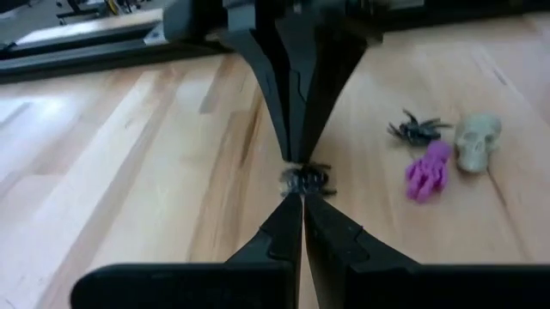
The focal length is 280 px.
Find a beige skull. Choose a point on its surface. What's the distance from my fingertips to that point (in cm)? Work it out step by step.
Where the fingertips would meet: at (303, 205), depth ~ 11.0 cm
Beige skull: at (477, 142), depth ~ 13.5 cm
Ahead = object depth - fingertip depth = 13.5 - 11.0 = 2.5 cm
Right of the fingertips ~ 8.8 cm
Down from the fingertips ~ -2.6 cm
Total distance = sqrt(ahead**2 + right**2 + down**2) = sqrt(2.5**2 + 8.8**2 + (-2.6)**2) = 9.5 cm
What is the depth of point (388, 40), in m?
0.24
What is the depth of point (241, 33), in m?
0.14
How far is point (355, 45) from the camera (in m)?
0.14
